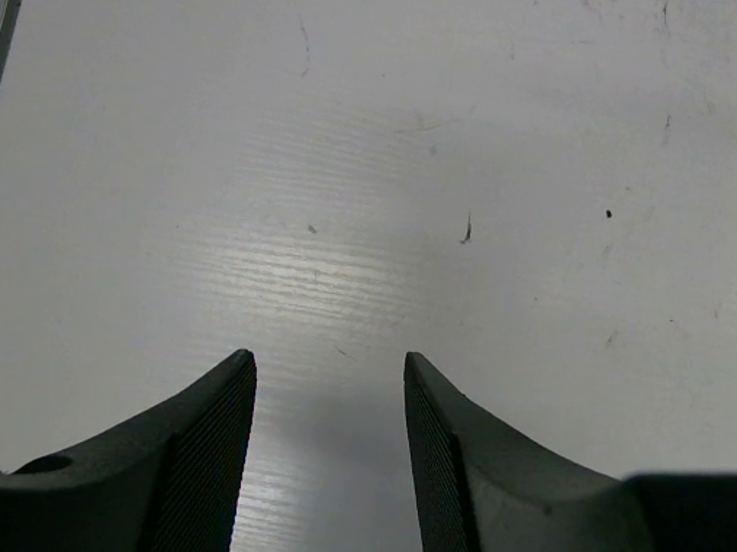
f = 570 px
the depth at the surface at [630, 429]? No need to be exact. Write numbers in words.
twenty-five centimetres
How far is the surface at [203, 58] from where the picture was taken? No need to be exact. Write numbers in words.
twenty-six centimetres
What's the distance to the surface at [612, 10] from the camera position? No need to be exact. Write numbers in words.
twenty-seven centimetres
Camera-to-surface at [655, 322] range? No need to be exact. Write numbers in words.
twenty-six centimetres
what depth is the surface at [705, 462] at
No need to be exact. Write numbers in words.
twenty-five centimetres
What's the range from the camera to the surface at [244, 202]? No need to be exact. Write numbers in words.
twenty-five centimetres
